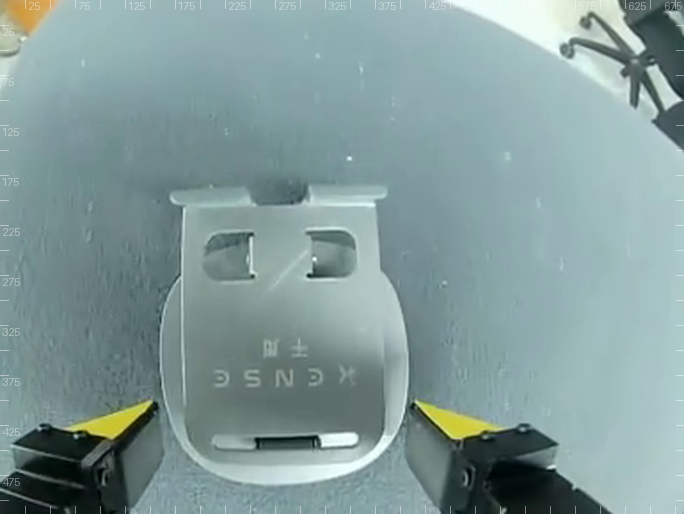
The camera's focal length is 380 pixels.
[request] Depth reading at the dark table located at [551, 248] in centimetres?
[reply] 14.6
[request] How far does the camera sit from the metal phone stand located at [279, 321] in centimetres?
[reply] 10.5
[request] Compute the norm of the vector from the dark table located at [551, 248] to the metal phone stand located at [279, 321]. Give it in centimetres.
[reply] 12.0
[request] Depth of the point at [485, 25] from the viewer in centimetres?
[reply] 16.3
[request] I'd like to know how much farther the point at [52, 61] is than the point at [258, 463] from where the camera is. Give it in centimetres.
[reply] 2.2
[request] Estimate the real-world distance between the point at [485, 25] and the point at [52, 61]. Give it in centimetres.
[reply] 22.5
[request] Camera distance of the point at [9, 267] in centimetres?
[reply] 10.9
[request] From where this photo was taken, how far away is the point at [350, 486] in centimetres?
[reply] 11.8
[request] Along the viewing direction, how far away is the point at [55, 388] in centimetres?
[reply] 10.6
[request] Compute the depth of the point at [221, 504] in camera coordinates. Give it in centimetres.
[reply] 11.0
